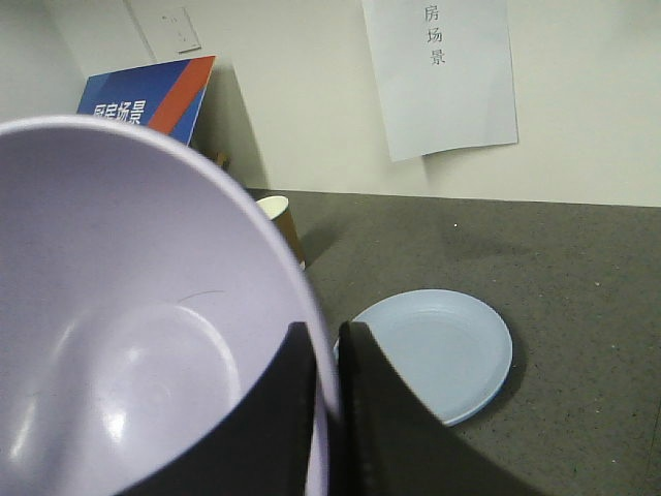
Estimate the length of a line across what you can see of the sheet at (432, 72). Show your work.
Real size ≈ 20.2 cm
Opposite edges: (376, 81), (511, 60)
Size in pixels = sqrt((511 - 376)^2 + (81 - 60)^2) = 137 px
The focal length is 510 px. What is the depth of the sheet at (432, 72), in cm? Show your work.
Distance = focal length * real size / size in pixels = 510 * 20.2 / 137 = 75.2 cm
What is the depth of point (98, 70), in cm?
138.1
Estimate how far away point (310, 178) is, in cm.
116.3
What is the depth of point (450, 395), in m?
0.578
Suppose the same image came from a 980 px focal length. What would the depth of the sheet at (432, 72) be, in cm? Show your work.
Distance = focal length * real size / size in pixels = 980 * 20.2 / 137 = 144.5 cm
